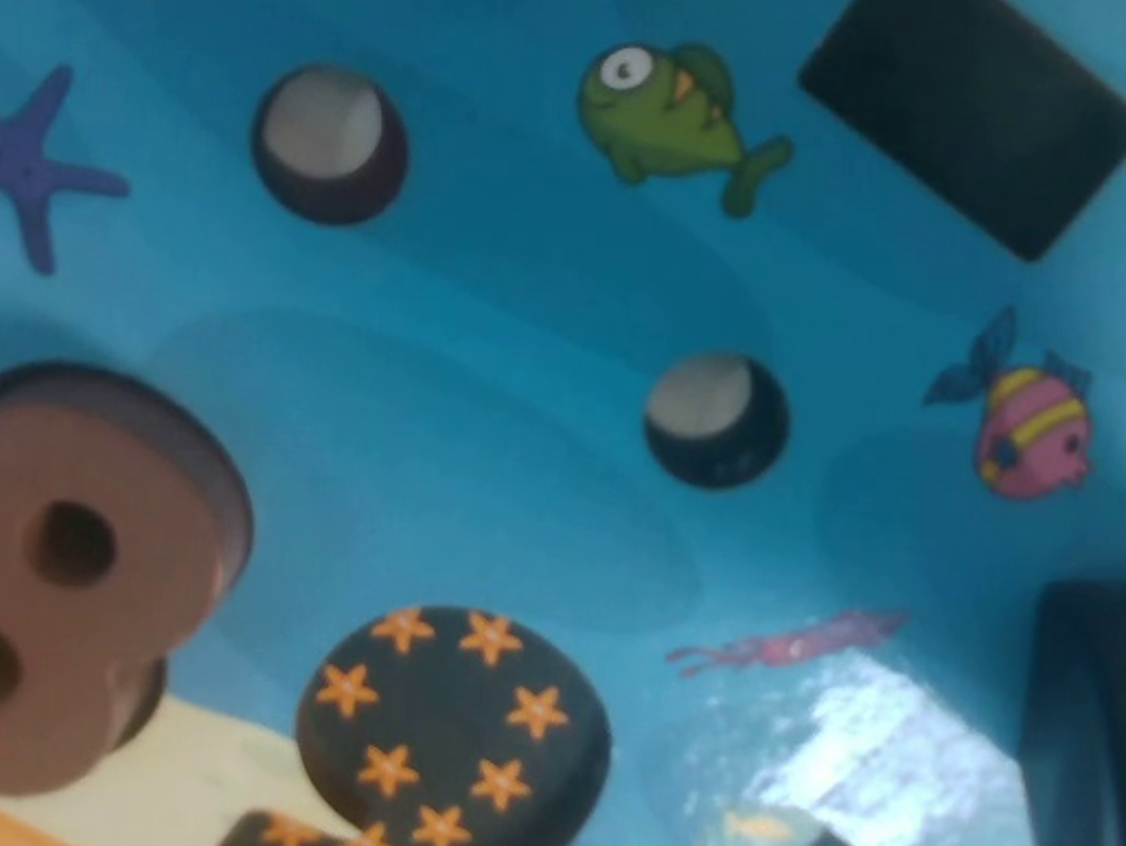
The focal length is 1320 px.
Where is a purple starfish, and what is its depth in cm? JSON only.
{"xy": [14, 161], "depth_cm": 11.7}
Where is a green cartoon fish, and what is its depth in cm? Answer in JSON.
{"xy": [664, 110], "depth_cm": 11.5}
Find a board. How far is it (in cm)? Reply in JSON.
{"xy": [478, 472], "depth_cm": 12.6}
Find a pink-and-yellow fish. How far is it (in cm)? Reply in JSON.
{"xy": [1026, 424], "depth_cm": 12.4}
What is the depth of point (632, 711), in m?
0.14
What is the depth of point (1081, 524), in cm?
12.7
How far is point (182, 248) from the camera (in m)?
0.12
